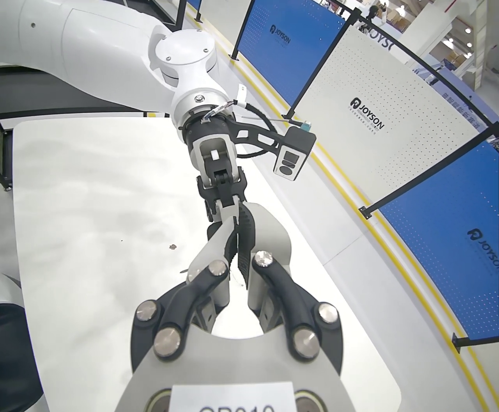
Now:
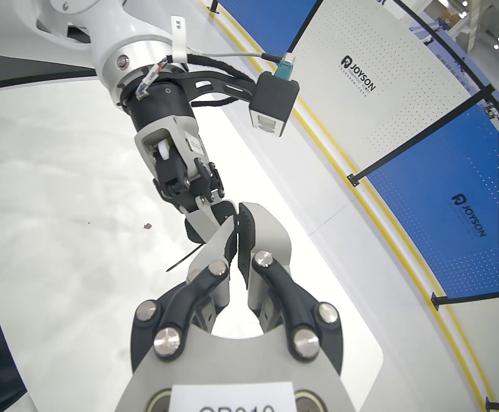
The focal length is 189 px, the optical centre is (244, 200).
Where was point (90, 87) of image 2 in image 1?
[131, 122]
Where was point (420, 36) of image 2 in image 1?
[425, 77]
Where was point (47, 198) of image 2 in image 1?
[88, 215]
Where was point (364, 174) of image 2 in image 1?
[376, 207]
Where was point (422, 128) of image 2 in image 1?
[432, 163]
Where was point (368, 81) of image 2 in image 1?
[376, 120]
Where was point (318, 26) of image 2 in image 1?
[328, 72]
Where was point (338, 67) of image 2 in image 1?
[348, 108]
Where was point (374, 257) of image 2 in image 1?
[391, 295]
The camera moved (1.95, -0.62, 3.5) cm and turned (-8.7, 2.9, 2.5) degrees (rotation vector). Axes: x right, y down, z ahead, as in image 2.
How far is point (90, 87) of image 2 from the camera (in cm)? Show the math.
Same point in image 1: (131, 122)
Lens distortion: too large to triangulate
Depth by eye: about 44.0 cm
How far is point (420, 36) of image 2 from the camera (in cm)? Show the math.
Same point in image 1: (425, 77)
Lens distortion: too large to triangulate
Depth by eye: about 88.9 cm
